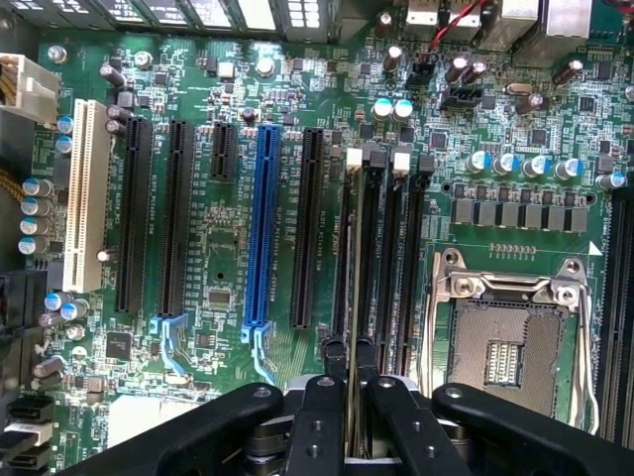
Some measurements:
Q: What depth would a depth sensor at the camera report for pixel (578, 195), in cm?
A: About 17.8 cm
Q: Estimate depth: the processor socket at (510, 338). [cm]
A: About 17.8 cm
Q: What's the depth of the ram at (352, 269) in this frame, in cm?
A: About 17.9 cm
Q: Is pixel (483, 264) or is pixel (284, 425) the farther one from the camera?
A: Pixel (483, 264)
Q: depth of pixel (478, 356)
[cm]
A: About 17.9 cm
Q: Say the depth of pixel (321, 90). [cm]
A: About 18.1 cm
